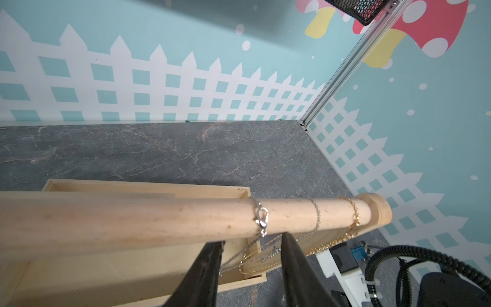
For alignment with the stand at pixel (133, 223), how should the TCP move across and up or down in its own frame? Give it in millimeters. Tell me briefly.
Jog 43 mm to the left and 36 mm up.
